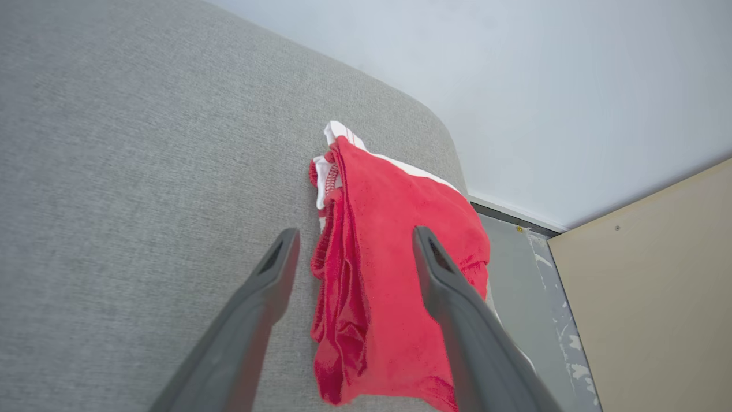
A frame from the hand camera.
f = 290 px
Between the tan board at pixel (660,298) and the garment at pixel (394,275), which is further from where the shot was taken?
The tan board.
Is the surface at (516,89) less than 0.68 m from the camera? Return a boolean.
True
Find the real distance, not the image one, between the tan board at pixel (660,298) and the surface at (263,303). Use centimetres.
90.9 cm.
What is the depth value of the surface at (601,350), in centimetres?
67.6 cm.
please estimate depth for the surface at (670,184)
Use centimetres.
67.9 cm.
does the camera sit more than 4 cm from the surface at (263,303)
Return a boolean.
True
